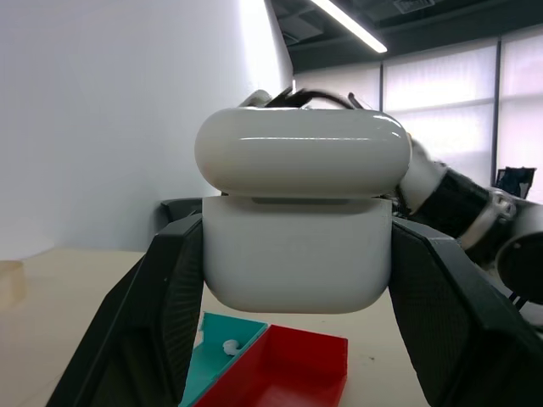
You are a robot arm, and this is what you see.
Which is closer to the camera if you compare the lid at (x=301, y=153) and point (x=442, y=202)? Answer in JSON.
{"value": "lid at (x=301, y=153)"}
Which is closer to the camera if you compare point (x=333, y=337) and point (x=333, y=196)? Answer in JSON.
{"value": "point (x=333, y=196)"}
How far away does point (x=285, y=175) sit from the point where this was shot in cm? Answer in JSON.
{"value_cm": 7.7}
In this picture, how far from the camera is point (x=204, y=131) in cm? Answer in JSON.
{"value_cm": 7.9}
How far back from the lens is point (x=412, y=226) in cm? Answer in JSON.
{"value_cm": 8.6}
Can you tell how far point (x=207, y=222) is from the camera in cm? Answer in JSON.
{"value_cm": 9.0}
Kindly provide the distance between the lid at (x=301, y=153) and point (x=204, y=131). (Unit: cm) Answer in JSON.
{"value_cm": 2.3}
